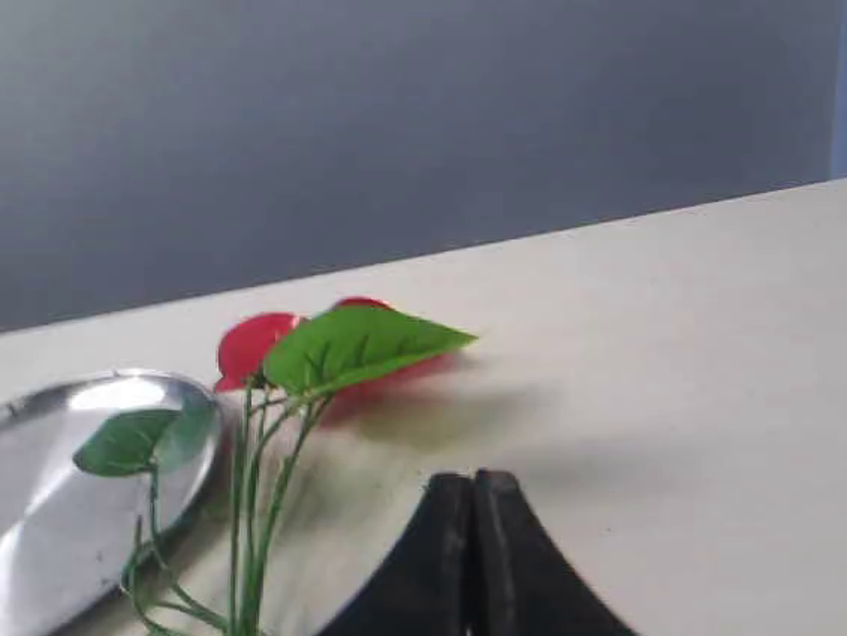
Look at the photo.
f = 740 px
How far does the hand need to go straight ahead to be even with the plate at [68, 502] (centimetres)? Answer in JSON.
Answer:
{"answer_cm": 29.8}
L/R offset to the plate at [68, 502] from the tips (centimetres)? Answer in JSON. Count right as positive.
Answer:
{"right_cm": -25.0}
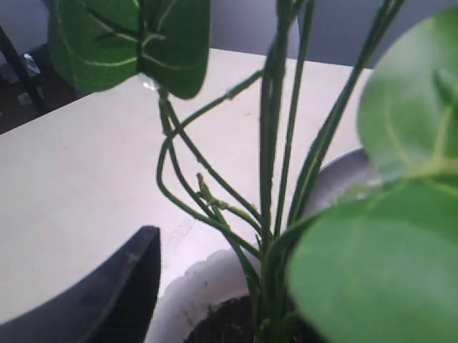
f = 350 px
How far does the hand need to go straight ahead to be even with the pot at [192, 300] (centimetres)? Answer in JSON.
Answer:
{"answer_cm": 5.2}
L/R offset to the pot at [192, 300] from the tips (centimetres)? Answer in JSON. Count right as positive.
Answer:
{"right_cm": -1.8}
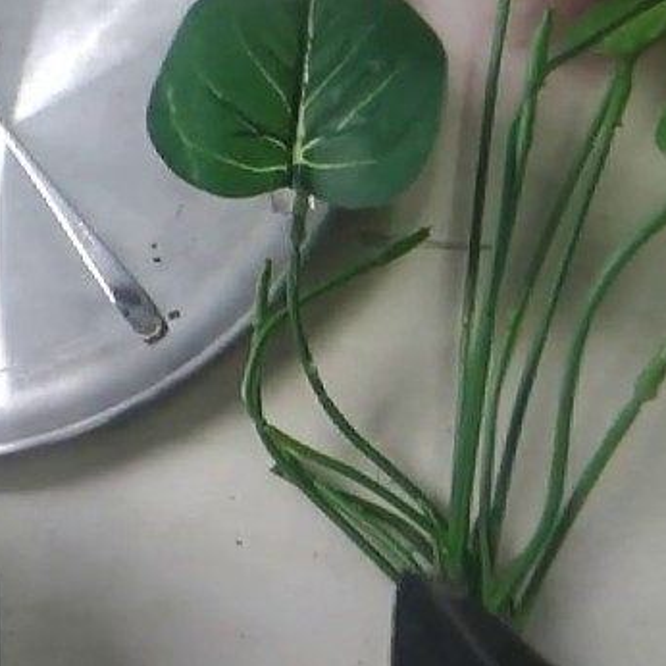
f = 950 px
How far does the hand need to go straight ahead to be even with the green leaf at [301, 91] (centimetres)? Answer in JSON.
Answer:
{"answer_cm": 15.7}
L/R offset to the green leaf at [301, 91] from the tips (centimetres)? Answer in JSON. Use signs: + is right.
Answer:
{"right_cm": 2.8}
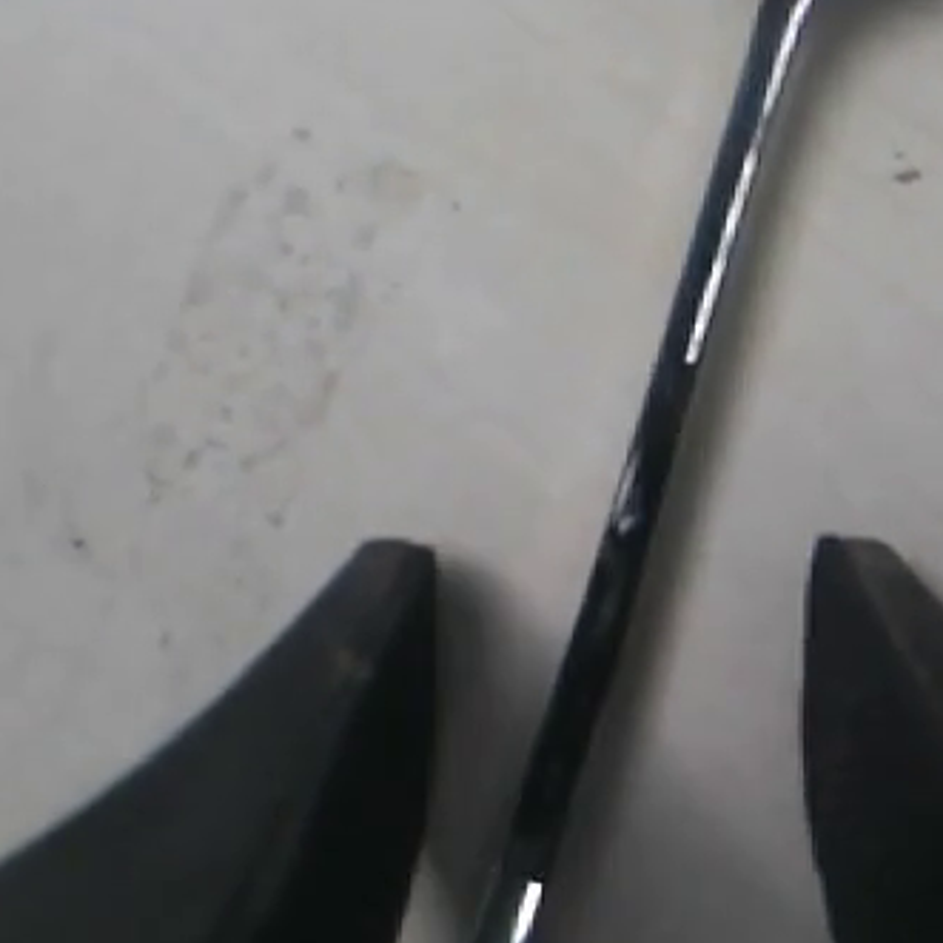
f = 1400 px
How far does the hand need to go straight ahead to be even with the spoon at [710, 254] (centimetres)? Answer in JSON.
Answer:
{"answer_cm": 1.2}
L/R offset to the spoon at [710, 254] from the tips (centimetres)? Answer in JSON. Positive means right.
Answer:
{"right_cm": 0.7}
